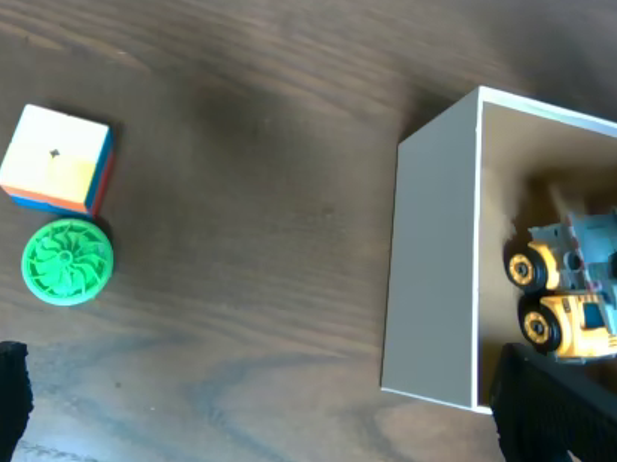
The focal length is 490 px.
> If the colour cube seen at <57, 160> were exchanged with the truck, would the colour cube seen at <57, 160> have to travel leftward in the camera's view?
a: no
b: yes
a
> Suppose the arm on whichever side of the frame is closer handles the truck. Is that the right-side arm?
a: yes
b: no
a
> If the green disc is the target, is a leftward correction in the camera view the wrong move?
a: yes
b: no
b
